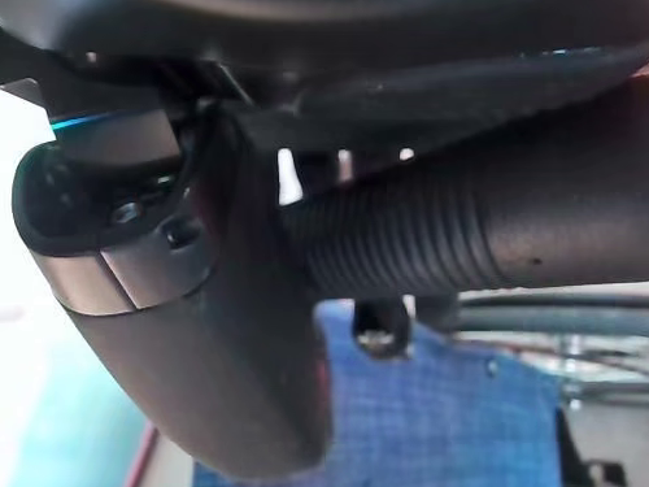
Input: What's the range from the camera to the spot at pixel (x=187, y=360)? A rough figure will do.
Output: 7 cm
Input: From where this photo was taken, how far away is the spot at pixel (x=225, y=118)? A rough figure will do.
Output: 6 cm
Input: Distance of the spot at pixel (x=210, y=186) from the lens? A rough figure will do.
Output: 6 cm
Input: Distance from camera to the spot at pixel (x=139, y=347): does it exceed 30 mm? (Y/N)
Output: Y
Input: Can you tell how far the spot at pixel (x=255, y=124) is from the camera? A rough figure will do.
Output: 7 cm
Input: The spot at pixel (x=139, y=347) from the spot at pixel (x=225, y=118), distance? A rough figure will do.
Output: 4 cm
